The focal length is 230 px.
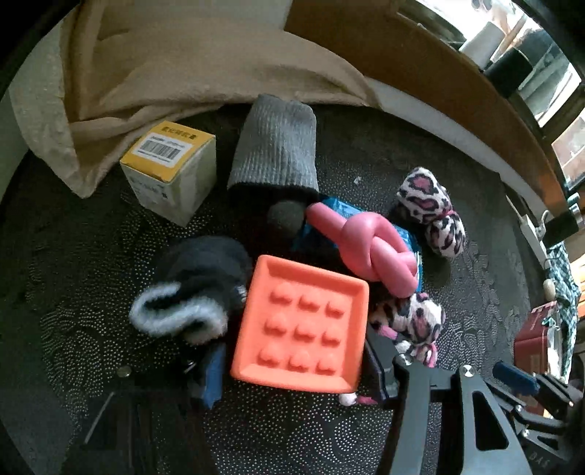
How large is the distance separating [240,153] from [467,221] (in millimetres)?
279

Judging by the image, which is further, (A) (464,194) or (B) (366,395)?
(A) (464,194)

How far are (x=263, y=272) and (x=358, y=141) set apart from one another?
200 millimetres

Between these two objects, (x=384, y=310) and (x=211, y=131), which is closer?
(x=384, y=310)

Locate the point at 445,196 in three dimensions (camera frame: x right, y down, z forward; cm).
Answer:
(13.2, -5.1, 16.3)

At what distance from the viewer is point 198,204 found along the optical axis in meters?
0.145

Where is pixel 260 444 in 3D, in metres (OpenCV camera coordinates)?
(-0.022, 0.119, 0.102)

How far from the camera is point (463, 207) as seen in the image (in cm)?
23.7

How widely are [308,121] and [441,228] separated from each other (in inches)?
5.52

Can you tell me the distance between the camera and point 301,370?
0.082 metres

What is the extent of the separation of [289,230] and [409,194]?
0.386ft

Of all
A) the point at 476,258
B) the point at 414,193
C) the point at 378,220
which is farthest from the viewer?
the point at 476,258

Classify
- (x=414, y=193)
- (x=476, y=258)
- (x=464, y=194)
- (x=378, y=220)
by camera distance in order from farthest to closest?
(x=464, y=194)
(x=476, y=258)
(x=414, y=193)
(x=378, y=220)

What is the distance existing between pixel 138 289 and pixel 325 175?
172mm

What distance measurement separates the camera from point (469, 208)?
0.798 ft

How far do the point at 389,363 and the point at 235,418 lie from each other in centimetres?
9.7

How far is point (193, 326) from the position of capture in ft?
0.257

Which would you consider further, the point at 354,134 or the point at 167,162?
the point at 354,134

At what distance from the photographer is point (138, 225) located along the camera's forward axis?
5.25 inches

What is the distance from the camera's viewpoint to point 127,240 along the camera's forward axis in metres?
0.128

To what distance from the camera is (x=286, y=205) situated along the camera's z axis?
12.6 cm

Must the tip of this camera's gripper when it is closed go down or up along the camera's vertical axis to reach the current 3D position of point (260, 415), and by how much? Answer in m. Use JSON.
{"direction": "down", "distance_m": 0.063}

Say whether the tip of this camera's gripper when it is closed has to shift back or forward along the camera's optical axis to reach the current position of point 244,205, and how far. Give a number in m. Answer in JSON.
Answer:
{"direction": "forward", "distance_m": 0.027}

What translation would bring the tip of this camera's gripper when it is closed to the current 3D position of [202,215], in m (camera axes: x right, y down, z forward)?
(-0.065, -0.063, 0.018)

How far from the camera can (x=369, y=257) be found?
0.357ft

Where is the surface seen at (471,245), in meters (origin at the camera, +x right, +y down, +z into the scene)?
(0.216, -0.011, 0.215)

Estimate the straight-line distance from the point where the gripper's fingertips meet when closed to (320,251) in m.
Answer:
0.044
